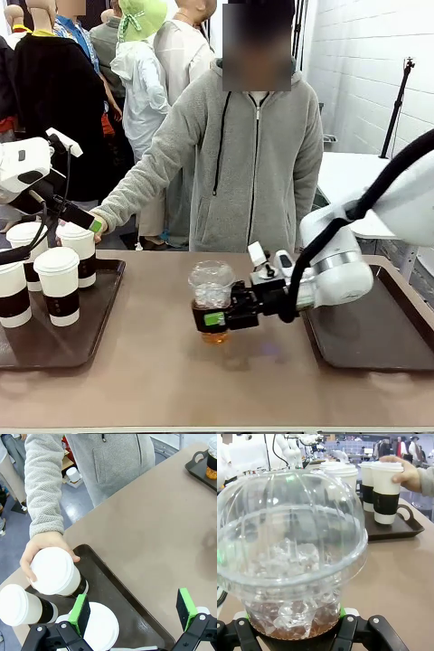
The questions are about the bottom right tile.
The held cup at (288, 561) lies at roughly 7.7cm from the camera.
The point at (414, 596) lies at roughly 25.7cm from the camera.
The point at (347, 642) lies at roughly 7.7cm from the camera.
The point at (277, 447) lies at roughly 204.9cm from the camera.
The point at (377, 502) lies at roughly 42.7cm from the camera.
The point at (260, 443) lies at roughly 189.4cm from the camera.
